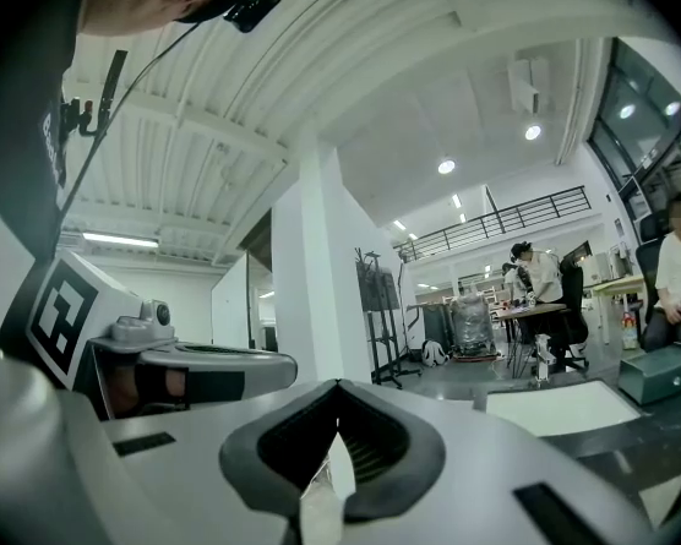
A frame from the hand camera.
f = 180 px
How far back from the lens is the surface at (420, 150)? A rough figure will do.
15 feet.
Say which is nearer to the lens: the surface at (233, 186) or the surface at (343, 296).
The surface at (343, 296).
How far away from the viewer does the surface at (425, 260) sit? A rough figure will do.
19 feet.
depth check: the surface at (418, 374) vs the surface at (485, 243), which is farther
The surface at (485, 243).
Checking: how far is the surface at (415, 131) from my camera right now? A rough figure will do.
13 feet.
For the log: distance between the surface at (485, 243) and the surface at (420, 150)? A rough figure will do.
11 feet.
